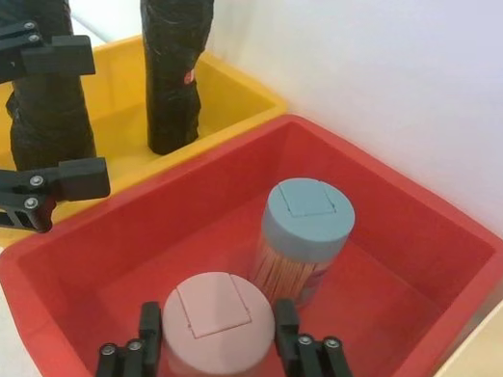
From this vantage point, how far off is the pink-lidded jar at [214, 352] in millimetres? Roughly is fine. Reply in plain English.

From where the picture was taken, the pink-lidded jar at [214, 352] is about 139mm away.

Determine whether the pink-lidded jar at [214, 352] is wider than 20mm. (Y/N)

Y

